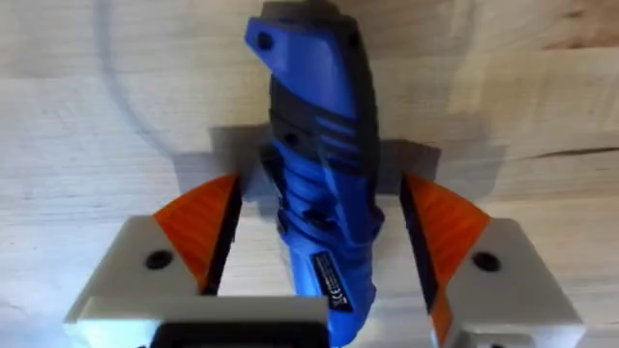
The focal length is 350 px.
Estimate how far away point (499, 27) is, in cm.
16.2
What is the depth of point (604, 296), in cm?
27.0
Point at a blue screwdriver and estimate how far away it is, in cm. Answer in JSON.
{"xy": [309, 88], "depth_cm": 13.6}
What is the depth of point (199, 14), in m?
0.154
